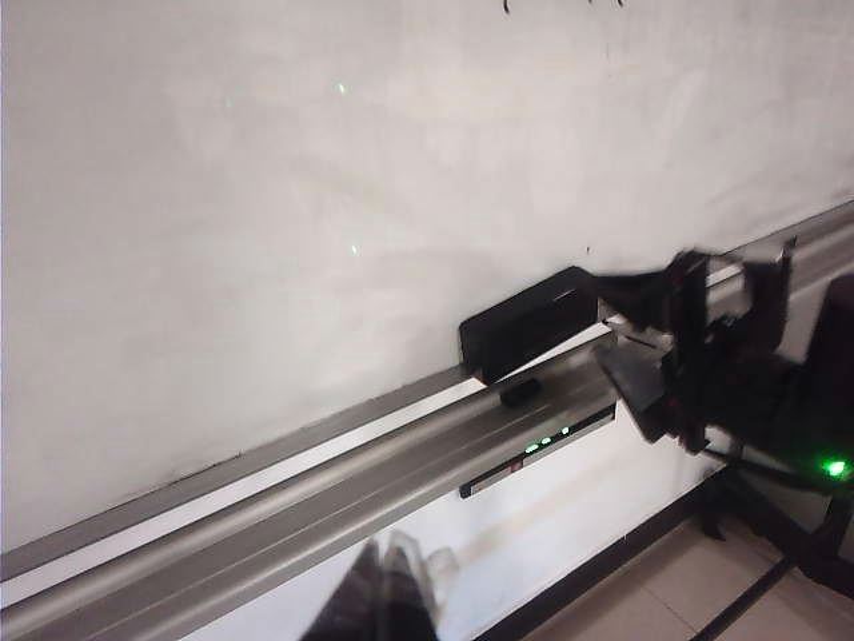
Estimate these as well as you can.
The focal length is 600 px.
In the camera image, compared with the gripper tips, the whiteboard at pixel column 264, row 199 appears higher.
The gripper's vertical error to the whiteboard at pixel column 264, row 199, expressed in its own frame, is 2.6 cm down.
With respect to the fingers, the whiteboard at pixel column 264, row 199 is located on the left.
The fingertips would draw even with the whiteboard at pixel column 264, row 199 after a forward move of 26.7 cm.
